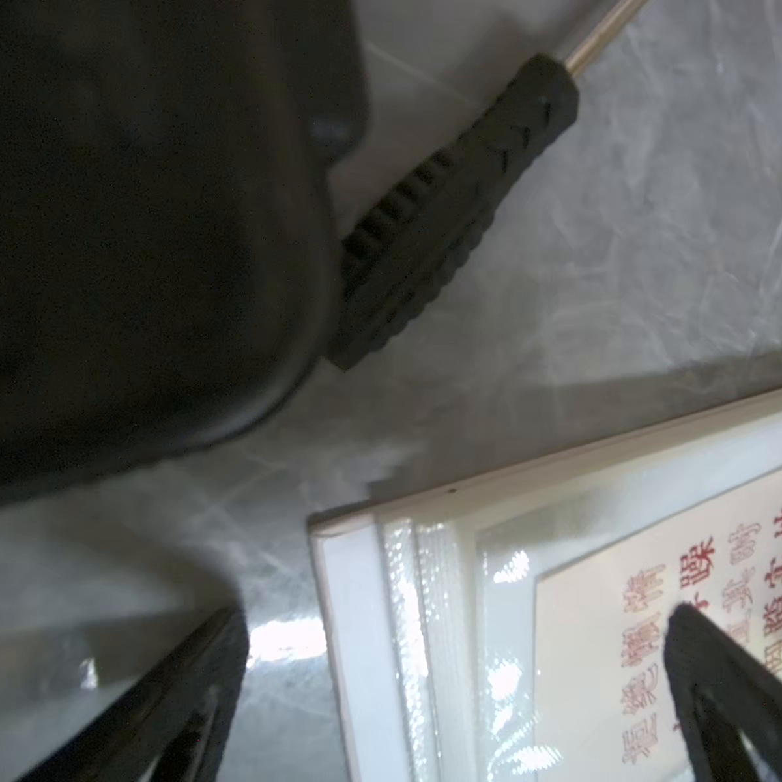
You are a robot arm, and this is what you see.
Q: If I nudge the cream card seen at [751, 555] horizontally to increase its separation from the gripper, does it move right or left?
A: Right.
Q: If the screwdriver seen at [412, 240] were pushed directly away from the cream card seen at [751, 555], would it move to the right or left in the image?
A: Left.
